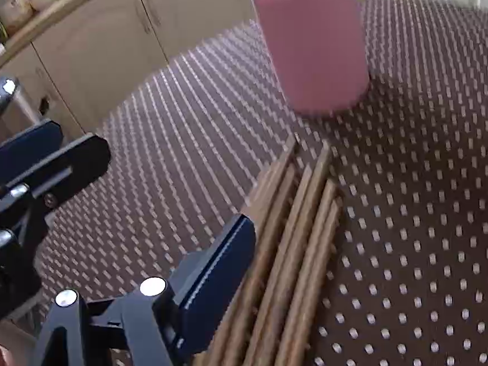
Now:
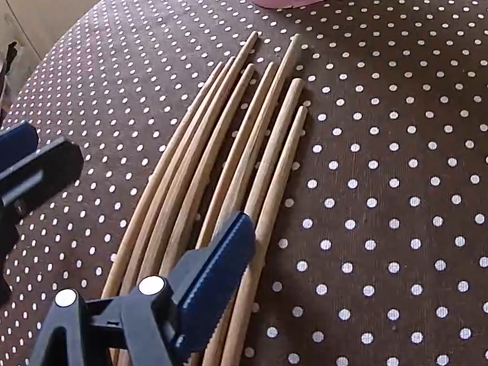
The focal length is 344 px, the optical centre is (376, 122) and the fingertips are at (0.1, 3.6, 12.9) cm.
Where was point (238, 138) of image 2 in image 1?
[288, 224]
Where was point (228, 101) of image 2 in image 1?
[276, 195]
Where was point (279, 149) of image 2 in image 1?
[320, 235]
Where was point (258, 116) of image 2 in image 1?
[301, 208]
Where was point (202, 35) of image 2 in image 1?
[247, 133]
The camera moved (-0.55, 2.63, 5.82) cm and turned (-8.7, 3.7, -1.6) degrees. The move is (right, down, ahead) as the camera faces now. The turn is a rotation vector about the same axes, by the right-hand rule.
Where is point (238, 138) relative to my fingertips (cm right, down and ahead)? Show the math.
Match in image 1: (288, 224)
Lens distortion: too large to triangulate
Depth by eye ≈ 14.8 cm
Right of the camera ≈ -6.3 cm
Down from the camera ≈ 0.7 cm
From the fingertips = (right, down, depth) − fingertips = (-6.3, 0.7, 14.8) − (0.1, 3.6, 12.9) = (-6.4, -2.9, 1.9) cm
Is that point where the fingertips would close? no
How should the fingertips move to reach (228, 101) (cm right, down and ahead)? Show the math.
Match in image 1: (276, 195)
Lens distortion: too large to triangulate
Depth by eye ≈ 16.7 cm
Right of the camera ≈ -7.7 cm
Down from the camera ≈ -1.1 cm
From the fingertips = (right, down, depth) − fingertips = (-7.7, -1.1, 16.7) − (0.1, 3.6, 12.9) = (-7.8, -4.7, 3.8) cm
Is that point where the fingertips would close? no
